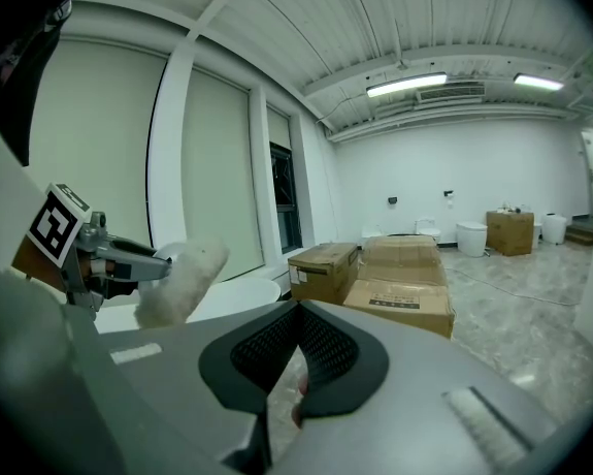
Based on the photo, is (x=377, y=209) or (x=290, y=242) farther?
(x=377, y=209)

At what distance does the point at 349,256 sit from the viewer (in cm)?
142.2

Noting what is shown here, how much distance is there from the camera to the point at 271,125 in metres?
1.862

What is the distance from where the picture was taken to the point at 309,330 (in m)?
0.096

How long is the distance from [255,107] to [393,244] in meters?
1.963

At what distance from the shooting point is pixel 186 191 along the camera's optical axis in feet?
3.417

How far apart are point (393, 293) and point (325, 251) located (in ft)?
2.887

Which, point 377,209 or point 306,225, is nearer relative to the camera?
point 306,225

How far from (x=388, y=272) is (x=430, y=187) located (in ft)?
8.568

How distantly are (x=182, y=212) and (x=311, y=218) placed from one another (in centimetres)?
165.5

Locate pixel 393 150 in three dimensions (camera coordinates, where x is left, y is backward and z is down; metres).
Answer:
(-1.907, -2.540, -1.704)

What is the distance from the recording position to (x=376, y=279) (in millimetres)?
942

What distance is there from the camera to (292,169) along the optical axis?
2271 mm

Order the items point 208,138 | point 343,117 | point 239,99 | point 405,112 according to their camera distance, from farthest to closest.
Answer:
1. point 343,117
2. point 405,112
3. point 239,99
4. point 208,138

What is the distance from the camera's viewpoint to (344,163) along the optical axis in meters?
3.107

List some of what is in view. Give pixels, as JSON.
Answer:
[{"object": "toilet", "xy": [471, 235]}, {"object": "ribbed ceiling", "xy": [386, 27]}]

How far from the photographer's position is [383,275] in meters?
0.937

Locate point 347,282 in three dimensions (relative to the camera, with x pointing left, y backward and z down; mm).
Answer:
(-453, -1358, 407)
